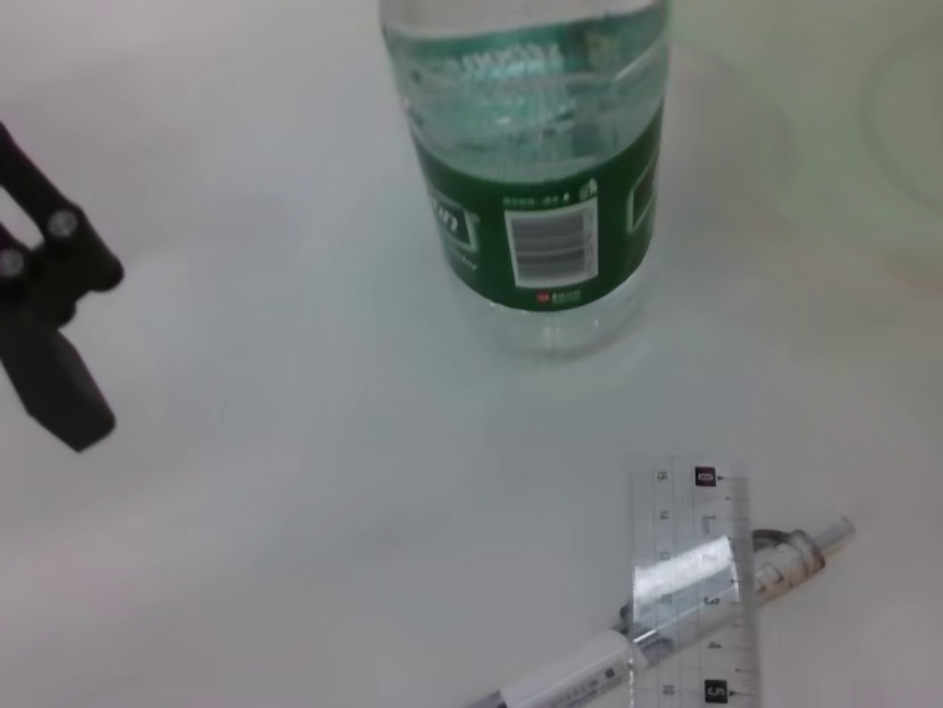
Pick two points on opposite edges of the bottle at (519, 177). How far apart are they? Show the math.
True size ≈ 5.6 cm
Edges: (423, 177), (657, 177)
Apparent size = 657 − 423 = 234 px
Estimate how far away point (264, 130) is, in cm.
31.7
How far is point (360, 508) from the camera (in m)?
0.243
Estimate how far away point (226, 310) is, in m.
0.281
